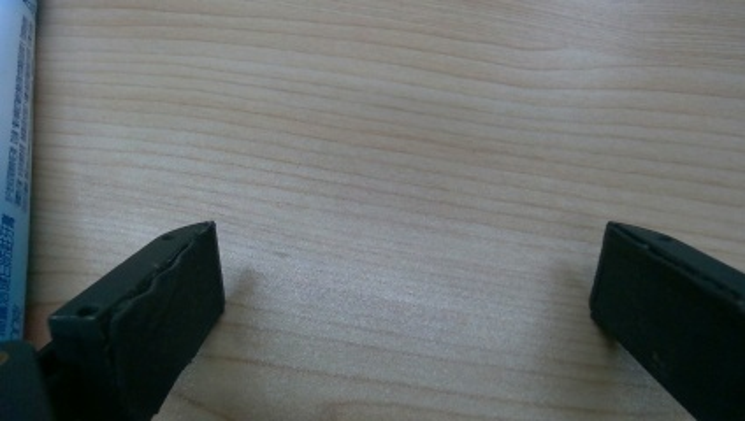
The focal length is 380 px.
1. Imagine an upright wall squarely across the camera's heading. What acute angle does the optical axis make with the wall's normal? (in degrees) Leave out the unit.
64
